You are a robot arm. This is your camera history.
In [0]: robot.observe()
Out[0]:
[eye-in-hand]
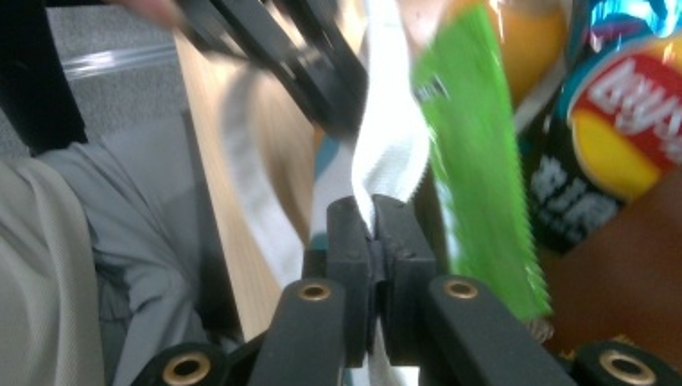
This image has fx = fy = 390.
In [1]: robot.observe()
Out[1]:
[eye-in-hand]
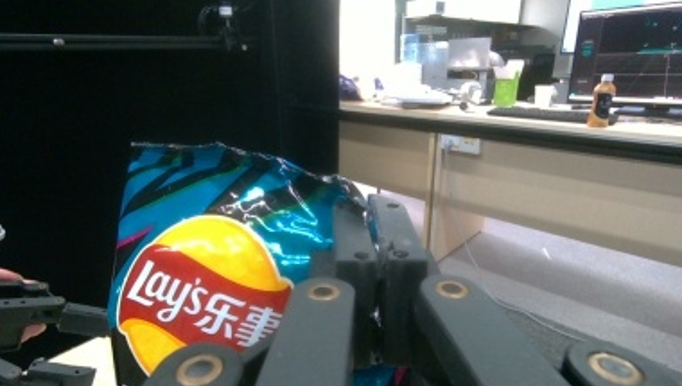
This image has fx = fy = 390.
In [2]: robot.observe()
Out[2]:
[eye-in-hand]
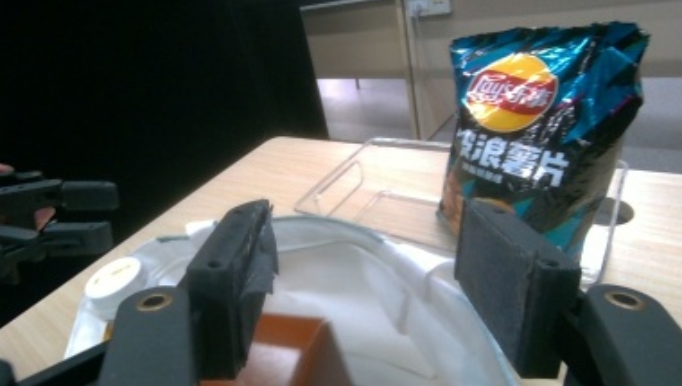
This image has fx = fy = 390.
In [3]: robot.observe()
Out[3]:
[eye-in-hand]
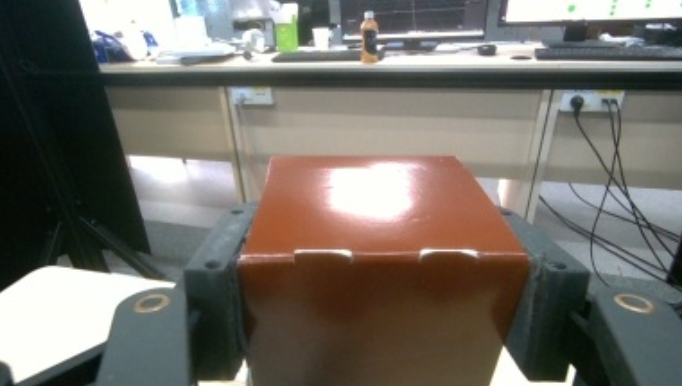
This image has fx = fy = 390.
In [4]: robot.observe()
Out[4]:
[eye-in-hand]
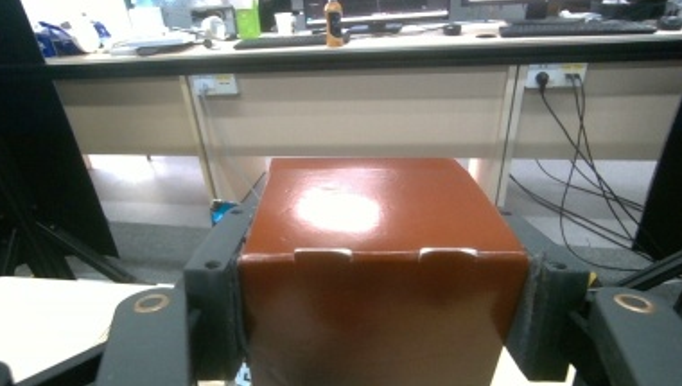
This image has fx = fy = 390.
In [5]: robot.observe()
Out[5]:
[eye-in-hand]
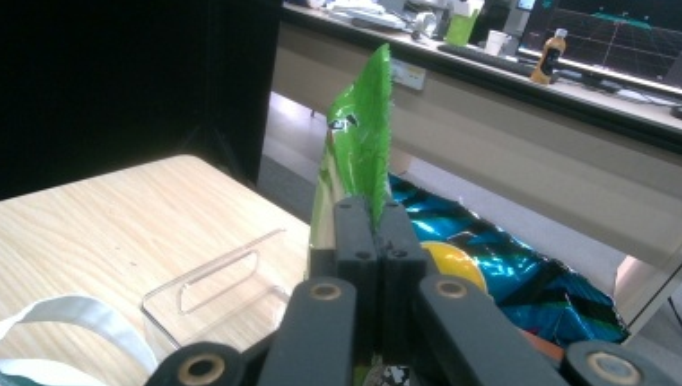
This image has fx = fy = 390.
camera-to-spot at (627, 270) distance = 1581mm
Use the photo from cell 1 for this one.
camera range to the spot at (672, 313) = 1521mm
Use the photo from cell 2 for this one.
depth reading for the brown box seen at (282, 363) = 107mm
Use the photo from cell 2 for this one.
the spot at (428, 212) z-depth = 454mm
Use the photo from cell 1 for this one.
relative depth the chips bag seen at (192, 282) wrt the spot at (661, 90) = -1332mm
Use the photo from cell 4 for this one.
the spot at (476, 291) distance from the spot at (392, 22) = 1723mm
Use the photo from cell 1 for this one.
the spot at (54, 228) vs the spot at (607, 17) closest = the spot at (54, 228)
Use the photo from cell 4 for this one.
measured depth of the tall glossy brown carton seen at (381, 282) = 72mm
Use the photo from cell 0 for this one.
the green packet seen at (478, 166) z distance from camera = 134mm
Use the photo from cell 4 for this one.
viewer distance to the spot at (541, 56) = 848mm
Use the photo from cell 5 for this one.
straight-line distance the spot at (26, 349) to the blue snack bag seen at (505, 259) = 361mm
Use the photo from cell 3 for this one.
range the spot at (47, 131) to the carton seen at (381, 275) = 1460mm
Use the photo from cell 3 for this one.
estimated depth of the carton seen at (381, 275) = 71mm
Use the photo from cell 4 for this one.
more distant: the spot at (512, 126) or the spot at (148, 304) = the spot at (512, 126)
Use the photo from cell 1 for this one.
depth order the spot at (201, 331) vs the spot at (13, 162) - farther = the spot at (13, 162)
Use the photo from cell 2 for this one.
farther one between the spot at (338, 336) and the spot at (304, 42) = the spot at (304, 42)
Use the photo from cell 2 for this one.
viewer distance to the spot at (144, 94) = 1265mm
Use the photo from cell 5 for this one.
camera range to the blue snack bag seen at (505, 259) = 202mm
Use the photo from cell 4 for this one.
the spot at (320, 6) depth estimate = 1609mm
